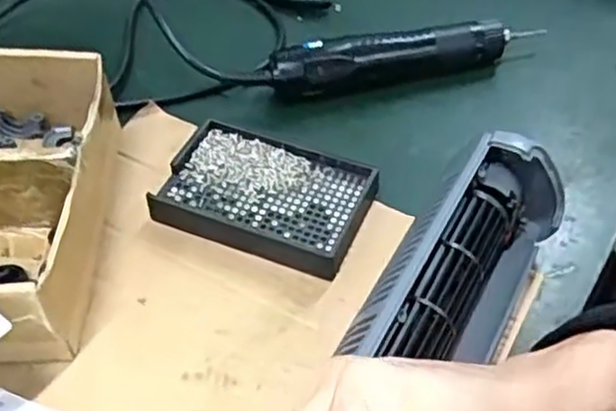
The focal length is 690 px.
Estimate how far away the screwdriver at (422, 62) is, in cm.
57.8
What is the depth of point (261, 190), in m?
0.474
